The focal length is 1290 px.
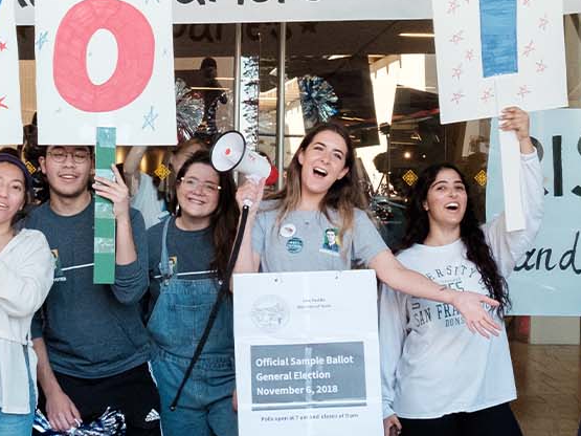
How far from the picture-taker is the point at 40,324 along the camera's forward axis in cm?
432

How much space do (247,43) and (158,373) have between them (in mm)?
2086

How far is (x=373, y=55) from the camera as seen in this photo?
6031mm

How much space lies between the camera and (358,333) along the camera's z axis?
4.11 metres

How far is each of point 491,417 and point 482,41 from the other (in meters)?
1.19

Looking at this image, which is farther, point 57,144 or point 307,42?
point 307,42

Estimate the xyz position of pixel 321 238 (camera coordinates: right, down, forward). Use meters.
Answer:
(0.10, 0.07, 4.24)

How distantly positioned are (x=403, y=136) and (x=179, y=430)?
216 centimetres

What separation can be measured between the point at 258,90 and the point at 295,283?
85.6 inches

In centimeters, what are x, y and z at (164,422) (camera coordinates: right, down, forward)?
(-43, 70, 451)

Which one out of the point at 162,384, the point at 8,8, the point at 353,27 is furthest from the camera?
the point at 353,27

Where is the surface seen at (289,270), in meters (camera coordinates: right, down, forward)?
(0.00, 0.17, 4.21)

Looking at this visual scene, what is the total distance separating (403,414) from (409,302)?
37 cm

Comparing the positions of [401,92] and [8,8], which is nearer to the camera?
[8,8]

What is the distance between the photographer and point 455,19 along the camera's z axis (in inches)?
162

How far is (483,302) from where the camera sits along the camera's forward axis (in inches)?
159

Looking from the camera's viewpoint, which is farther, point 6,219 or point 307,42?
point 307,42

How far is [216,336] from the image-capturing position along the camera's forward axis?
4441 millimetres

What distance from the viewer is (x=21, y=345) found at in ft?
13.0

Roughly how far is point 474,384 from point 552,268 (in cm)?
213

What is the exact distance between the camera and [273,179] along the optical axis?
19.9 feet

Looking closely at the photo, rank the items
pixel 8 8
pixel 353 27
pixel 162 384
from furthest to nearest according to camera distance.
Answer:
pixel 353 27
pixel 162 384
pixel 8 8

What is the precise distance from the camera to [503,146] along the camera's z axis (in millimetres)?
4063
